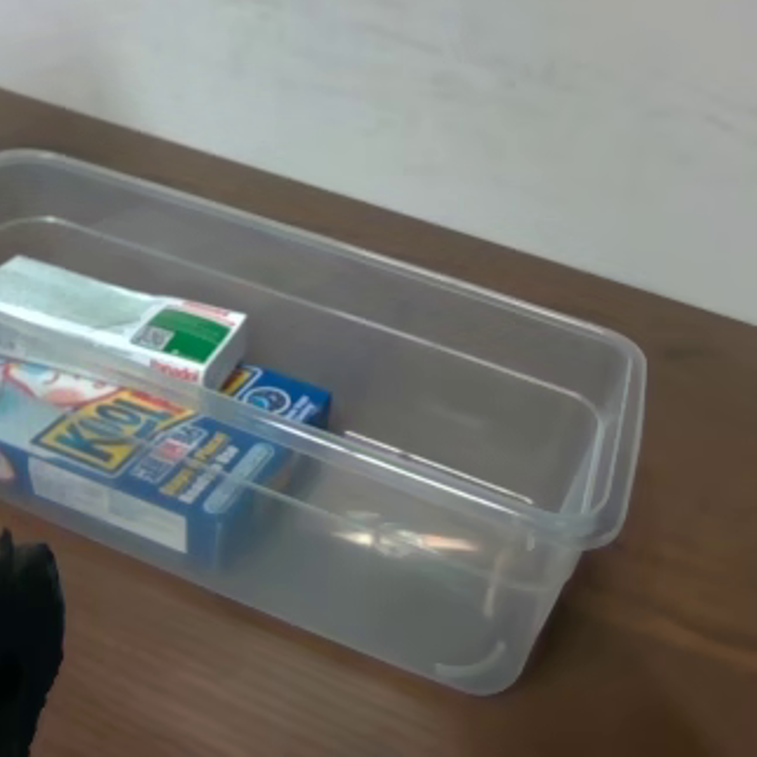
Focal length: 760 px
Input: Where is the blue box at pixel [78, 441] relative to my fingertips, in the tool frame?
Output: 14.1 centimeters left, 9.2 centimeters down and 18.1 centimeters forward
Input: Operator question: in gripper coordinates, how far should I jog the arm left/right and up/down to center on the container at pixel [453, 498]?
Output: 0.5 centimeters right and 6.7 centimeters down
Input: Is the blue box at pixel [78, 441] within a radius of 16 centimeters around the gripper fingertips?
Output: No
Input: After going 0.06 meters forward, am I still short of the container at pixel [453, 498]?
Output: Yes
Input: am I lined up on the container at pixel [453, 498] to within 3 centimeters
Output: No
